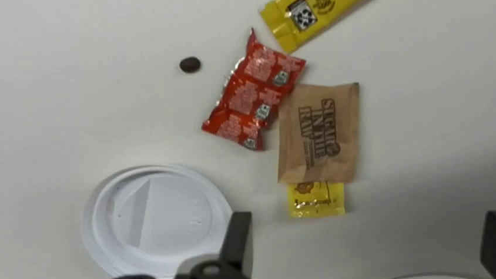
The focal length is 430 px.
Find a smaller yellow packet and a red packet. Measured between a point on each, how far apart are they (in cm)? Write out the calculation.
Smaller yellow packet: at (317, 199), depth ~ 28.0 cm
Red packet: at (256, 95), depth ~ 24.7 cm
Difference in the image plane ~ 7.2 cm
Depth difference = 28.0 - 24.7 = 3.3 cm
Straight-line distance = sqrt(difference in the image plane**2 + depth difference**2) = sqrt(7.2**2 + 3.3**2) = 7.9 cm
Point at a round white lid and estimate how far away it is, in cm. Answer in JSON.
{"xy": [168, 215], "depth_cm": 28.2}
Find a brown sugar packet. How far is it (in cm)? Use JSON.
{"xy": [319, 133], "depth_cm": 25.9}
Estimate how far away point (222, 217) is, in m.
0.28
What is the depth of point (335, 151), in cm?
26.4
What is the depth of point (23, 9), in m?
0.23
